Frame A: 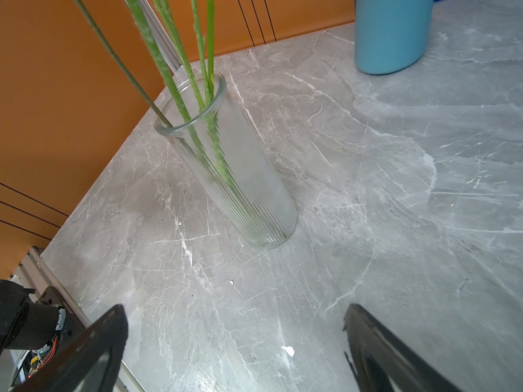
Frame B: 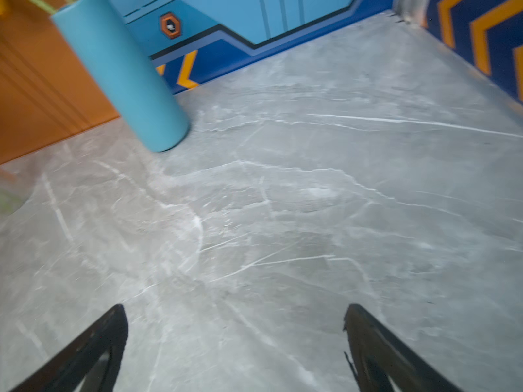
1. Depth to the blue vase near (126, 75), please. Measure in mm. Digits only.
286
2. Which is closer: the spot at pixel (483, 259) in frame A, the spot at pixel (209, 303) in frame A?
spot at pixel (483, 259) in frame A
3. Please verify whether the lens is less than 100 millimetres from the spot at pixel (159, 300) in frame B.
No.
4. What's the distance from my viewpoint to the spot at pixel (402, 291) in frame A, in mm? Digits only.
235
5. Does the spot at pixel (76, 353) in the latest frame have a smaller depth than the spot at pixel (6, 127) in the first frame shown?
Yes.
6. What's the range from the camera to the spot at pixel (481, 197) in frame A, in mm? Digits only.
254
